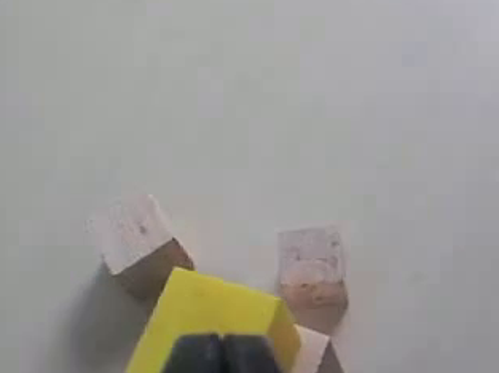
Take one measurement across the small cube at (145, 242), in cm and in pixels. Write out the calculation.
True span ≈ 4.8 cm
Opposite edges: (106, 266), (169, 229)
Apparent span = √((169 - 106)² + (266 - 229)²) = 73 px
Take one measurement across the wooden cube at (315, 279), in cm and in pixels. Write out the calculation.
True span ≈ 3.9 cm
Opposite edges: (279, 282), (343, 278)
Apparent span = √((343 - 279)² + (282 - 278)²) = 64 px
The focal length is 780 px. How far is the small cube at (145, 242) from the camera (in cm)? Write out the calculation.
Depth = focal length · true span / apparent span = 780 · 4.8 / 73 = 51.3 cm
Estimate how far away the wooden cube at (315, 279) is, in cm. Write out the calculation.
Depth = focal length · true span / apparent span = 780 · 3.9 / 64 = 47.5 cm
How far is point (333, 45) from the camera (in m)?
0.62
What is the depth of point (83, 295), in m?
0.57
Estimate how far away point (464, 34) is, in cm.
59.2
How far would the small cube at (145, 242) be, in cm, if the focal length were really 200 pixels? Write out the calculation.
Depth = focal length · true span / apparent span = 200 · 4.8 / 73 = 13.2 cm
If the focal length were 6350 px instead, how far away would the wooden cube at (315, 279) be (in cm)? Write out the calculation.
Depth = focal length · true span / apparent span = 6350 · 3.9 / 64 = 387.0 cm
